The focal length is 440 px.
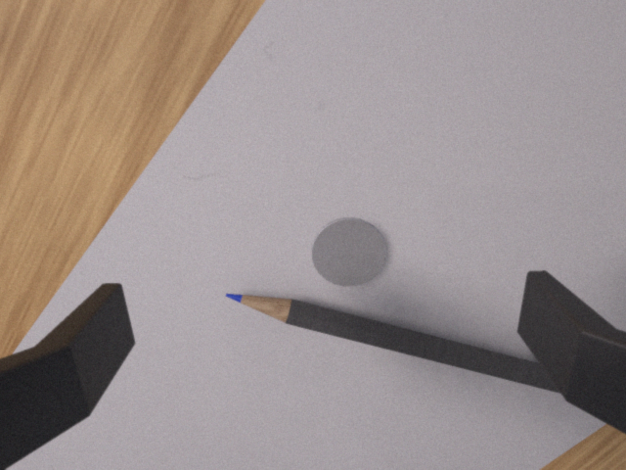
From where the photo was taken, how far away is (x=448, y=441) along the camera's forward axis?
18.6 centimetres

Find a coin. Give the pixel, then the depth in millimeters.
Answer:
(348, 252), 151 millimeters

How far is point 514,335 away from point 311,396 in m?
0.083

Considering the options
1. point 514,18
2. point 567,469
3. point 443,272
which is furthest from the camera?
point 567,469

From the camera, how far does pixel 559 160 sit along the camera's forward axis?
0.138 metres

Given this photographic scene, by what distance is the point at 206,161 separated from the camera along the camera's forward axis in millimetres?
142

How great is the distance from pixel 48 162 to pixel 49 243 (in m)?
0.029

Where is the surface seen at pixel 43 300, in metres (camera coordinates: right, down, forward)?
(-0.099, 0.024, 0.165)

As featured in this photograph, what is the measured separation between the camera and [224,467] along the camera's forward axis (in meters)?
0.195

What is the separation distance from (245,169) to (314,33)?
46 mm

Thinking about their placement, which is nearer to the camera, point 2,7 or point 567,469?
point 2,7

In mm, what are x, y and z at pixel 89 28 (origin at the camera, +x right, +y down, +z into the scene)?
(-64, -59, 129)

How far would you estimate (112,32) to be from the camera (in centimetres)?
12.9

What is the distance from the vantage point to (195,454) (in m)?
0.193

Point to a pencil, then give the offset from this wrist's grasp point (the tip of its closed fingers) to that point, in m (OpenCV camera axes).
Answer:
(399,340), offset (0.028, 0.021, 0.059)

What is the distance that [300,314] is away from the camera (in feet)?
0.499

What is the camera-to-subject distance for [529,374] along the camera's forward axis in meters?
0.160

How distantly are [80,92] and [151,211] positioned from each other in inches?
1.61

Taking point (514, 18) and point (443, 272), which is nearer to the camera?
point (514, 18)
